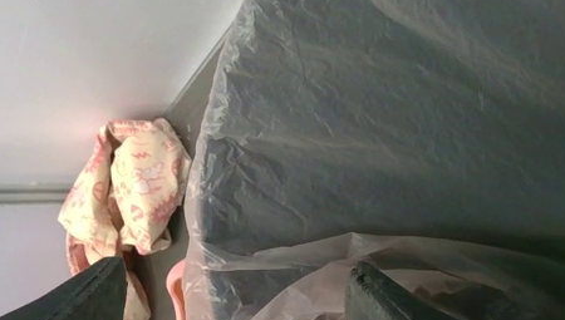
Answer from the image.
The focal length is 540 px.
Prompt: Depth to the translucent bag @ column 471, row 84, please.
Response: 25.1 cm

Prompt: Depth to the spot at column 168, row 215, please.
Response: 78.1 cm

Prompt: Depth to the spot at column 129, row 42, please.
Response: 71.5 cm

